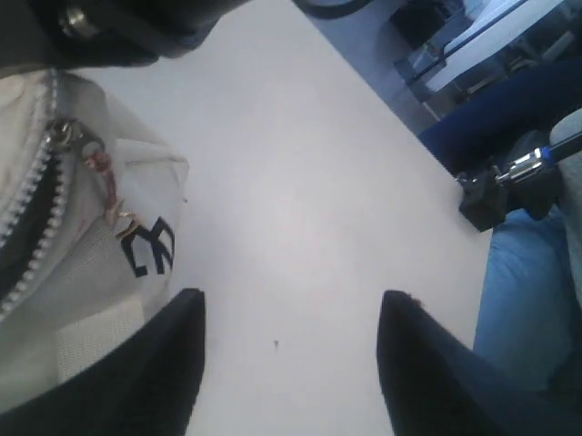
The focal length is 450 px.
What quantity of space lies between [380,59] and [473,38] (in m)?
0.508

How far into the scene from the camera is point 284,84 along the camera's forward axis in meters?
0.468

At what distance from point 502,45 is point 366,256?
228.7 centimetres

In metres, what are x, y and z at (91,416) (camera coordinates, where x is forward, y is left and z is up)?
(0.062, 0.027, -0.030)

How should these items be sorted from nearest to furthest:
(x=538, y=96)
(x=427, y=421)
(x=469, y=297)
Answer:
(x=427, y=421)
(x=469, y=297)
(x=538, y=96)

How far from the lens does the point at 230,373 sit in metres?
0.294

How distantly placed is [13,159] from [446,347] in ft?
0.407

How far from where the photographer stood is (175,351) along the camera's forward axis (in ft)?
0.290

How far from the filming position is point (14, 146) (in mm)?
129

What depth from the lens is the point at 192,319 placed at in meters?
0.099

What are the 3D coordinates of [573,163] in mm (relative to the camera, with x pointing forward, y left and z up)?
(566, -355, 43)

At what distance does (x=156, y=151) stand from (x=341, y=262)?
185 millimetres

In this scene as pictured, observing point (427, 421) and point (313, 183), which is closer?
point (427, 421)

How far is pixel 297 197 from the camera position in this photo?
0.405 m

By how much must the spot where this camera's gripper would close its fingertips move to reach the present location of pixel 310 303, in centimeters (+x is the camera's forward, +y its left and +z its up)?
(23.8, -1.5, -5.3)

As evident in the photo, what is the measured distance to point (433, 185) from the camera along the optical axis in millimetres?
544

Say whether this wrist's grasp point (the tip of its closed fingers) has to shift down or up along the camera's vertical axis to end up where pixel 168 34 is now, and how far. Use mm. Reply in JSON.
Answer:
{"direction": "up", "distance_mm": 75}

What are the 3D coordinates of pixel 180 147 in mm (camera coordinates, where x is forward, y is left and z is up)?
(355, 87, 40)

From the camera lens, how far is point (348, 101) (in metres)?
0.524

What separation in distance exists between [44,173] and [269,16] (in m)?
0.424

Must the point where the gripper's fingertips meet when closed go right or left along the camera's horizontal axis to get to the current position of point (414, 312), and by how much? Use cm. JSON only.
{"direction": "right", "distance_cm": 2.7}

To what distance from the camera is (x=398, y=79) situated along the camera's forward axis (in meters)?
2.283

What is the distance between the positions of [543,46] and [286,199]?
264.8 centimetres

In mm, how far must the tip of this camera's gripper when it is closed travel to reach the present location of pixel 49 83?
96

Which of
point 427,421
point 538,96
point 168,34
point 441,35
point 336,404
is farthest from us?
point 441,35

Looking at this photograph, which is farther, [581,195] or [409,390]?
[581,195]
